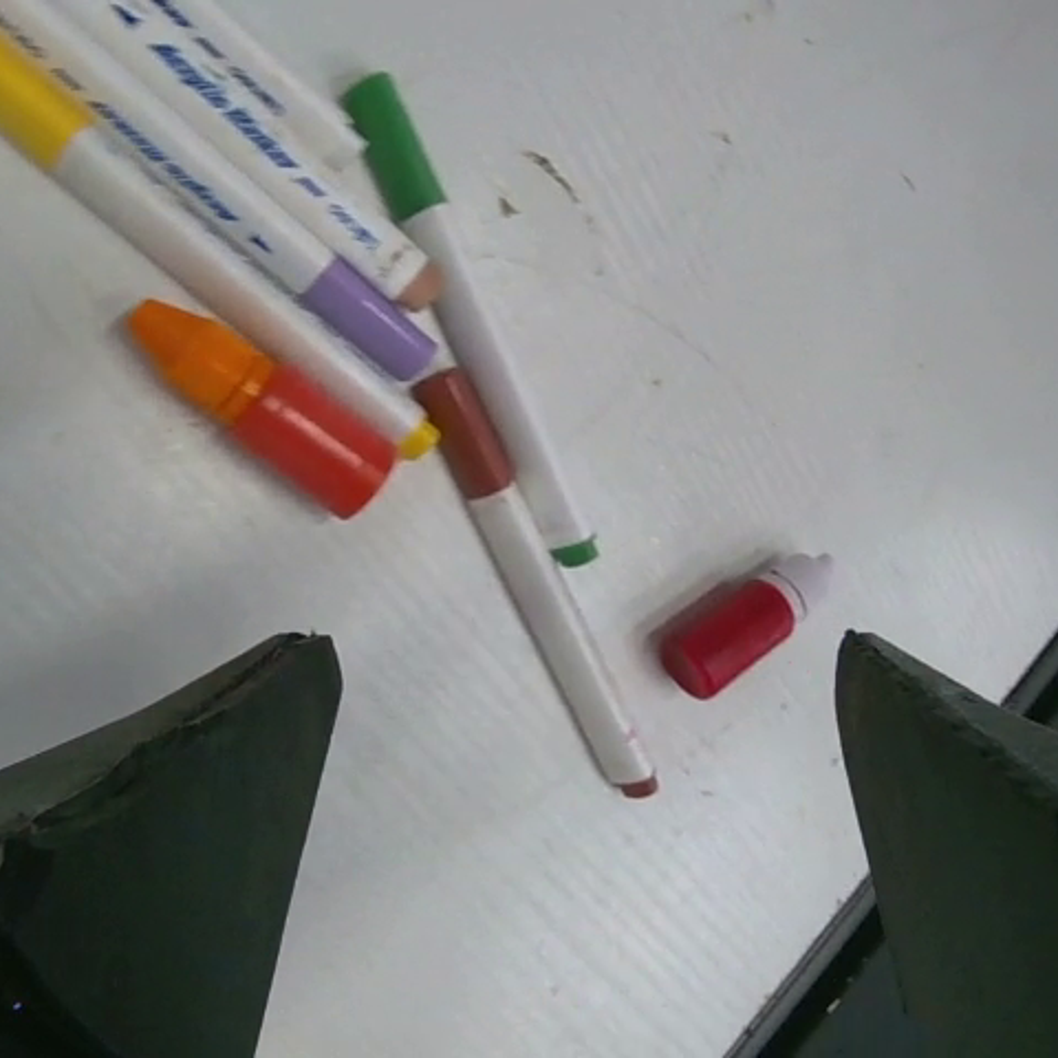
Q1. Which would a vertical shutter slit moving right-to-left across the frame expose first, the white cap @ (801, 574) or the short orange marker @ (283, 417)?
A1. the white cap

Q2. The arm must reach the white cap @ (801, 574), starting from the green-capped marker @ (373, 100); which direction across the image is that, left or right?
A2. right

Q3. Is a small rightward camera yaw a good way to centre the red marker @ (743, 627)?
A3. yes

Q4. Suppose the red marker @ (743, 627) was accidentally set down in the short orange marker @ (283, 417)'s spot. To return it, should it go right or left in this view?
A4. right

